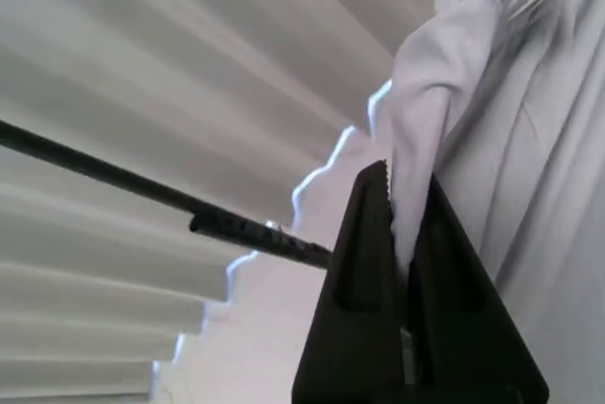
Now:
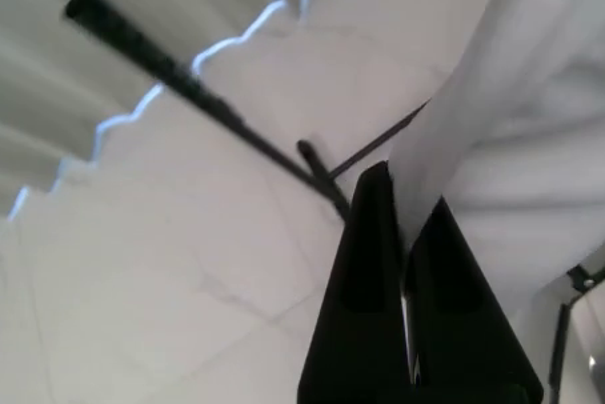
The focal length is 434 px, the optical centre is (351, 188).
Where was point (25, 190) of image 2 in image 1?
[182, 335]
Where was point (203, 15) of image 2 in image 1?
[291, 157]
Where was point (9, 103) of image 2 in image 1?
[161, 268]
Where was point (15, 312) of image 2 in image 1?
out of view
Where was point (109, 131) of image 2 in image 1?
[237, 270]
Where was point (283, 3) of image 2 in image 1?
[353, 128]
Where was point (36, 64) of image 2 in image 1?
[175, 233]
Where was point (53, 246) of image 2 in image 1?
[209, 381]
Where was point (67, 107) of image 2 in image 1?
[202, 259]
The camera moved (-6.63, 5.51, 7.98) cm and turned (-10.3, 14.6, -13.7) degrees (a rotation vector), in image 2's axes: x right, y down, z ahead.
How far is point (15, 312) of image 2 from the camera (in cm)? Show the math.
In image 1: out of view, so can't triangulate
Depth by eye ≈ 126.6 cm
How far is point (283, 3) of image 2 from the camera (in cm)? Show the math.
In image 1: (353, 128)
Lens distortion: small
Without the rotation = (353, 128) rotated by (10.3, -14.6, 13.7) degrees = (264, 32)
Parallax in y = 32 − 3 = 29 px
Pixels from centre = 32 − 188 = -156 px
Depth = (focal length × move down − pixels from centre × move ahead) / parallax = (434 × 5.51 − (-156) × 7.98) / 29 = (2391.34 − (-1244.88)) / 29 = 3636.22 / 29 = 125.4 cm
